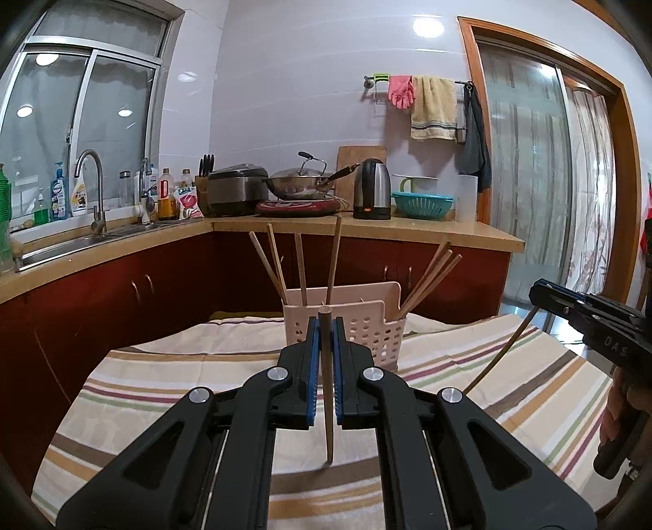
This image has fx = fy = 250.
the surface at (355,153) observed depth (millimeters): 1221
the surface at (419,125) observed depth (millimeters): 1043
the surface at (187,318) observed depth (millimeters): 828
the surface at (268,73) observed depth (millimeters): 1254
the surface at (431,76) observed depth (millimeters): 933
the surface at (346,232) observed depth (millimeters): 773
